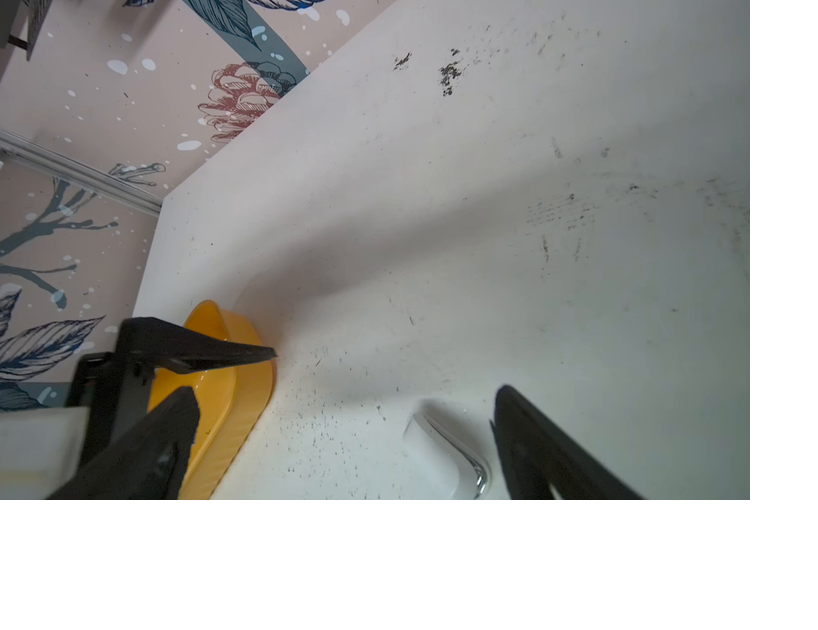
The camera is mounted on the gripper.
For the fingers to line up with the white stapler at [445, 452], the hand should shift 2.8 in to the right.
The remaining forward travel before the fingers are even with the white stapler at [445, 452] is 2.3 in.
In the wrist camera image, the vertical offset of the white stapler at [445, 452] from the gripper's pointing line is 5.3 in down.
